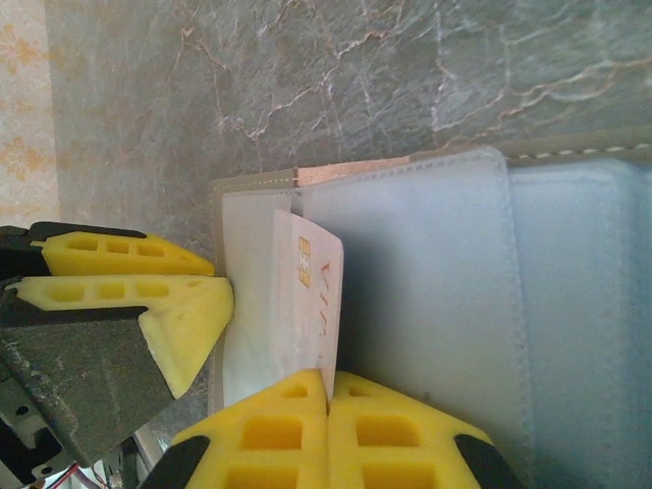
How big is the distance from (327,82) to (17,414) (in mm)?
127

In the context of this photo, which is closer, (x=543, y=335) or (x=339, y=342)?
(x=543, y=335)

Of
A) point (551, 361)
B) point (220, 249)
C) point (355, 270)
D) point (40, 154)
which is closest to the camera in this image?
point (551, 361)

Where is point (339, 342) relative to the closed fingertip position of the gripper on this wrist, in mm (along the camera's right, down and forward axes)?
(2, -9, 11)

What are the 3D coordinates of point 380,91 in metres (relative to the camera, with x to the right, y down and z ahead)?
(0.011, -0.034, 0.090)

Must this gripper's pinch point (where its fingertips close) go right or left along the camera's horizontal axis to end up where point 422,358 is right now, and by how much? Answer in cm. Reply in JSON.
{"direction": "right", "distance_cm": 1.9}

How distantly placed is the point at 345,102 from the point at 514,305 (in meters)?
0.06

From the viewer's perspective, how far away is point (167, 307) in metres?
0.12

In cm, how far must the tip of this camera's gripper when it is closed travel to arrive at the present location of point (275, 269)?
4.5

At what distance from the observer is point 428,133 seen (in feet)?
0.27

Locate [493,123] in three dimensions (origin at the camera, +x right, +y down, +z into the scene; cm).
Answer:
(2.9, -2.1, 7.1)

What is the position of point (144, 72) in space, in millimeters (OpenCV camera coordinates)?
(-101, -92, 215)

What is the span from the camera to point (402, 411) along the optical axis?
0.07m

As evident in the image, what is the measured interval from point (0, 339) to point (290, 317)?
0.07 meters

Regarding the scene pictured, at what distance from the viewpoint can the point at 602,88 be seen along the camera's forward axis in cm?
5.8

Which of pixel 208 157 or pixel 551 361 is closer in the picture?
pixel 551 361

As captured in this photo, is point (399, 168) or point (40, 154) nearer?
point (399, 168)

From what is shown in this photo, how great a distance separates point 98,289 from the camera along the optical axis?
4.76 inches

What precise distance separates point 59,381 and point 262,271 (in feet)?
0.21

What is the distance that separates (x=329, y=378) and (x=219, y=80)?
119 mm

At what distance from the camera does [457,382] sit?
7.8 centimetres

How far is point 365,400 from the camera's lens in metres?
0.07

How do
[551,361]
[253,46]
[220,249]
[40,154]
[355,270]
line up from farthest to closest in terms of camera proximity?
1. [40,154]
2. [220,249]
3. [253,46]
4. [355,270]
5. [551,361]

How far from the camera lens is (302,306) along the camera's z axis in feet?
0.36

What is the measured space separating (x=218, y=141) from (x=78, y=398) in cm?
9.8

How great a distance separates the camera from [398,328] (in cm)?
8.9

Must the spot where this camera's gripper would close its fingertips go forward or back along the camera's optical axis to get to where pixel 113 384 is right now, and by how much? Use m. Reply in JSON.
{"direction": "forward", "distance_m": 0.023}
